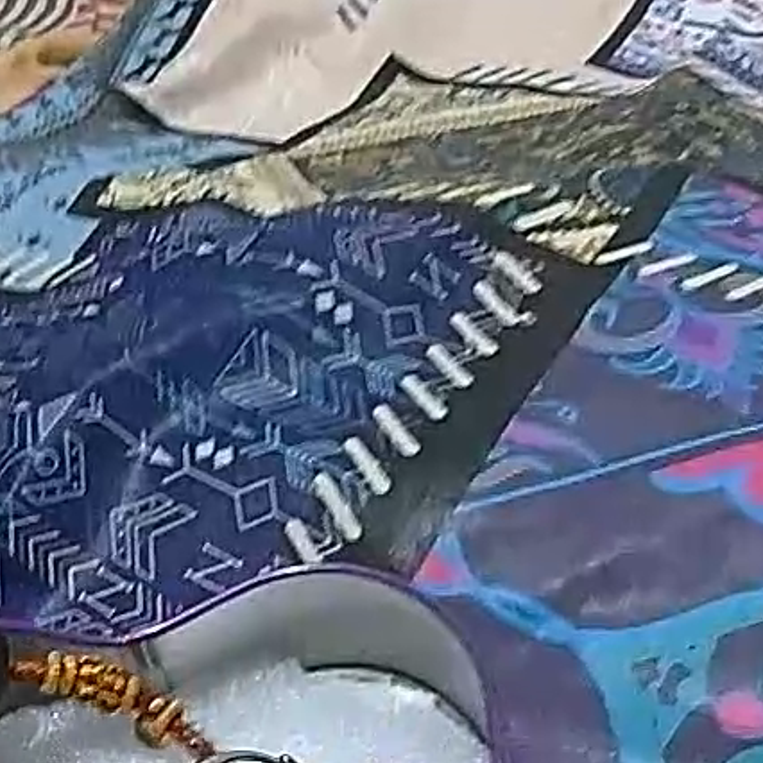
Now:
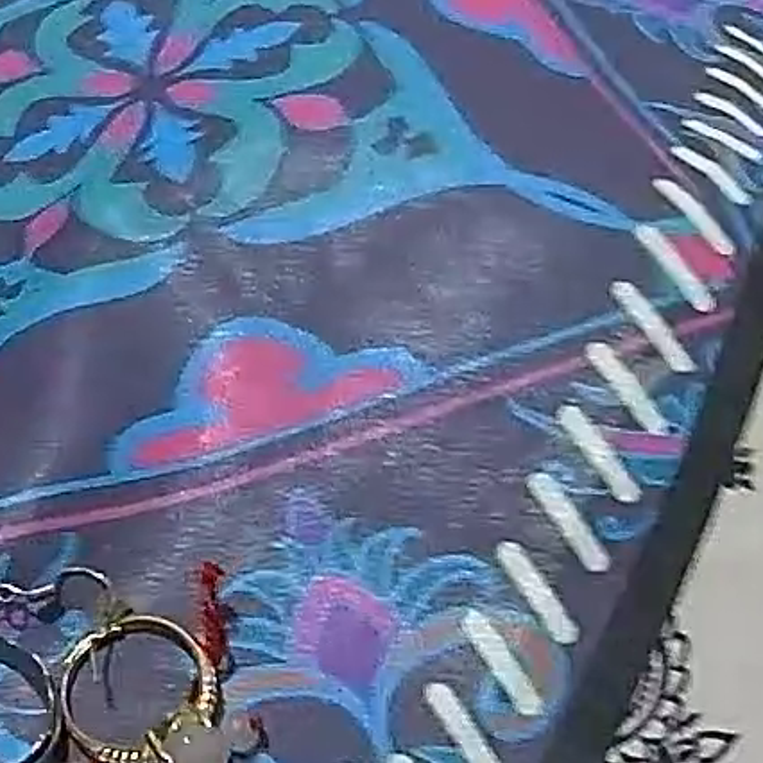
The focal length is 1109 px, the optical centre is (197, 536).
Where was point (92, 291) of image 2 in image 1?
out of view
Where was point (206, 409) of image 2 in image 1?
out of view
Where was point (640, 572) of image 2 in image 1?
out of view
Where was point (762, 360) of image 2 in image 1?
out of view
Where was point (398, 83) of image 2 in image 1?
out of view
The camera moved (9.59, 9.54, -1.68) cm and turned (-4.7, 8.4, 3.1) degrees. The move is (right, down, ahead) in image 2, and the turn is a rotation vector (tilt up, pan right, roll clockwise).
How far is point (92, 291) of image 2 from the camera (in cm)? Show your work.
In image 1: out of view, so can't triangulate
Depth ≈ 15.6 cm
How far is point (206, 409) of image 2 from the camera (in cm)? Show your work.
In image 1: out of view, so can't triangulate
Depth ≈ 14.6 cm
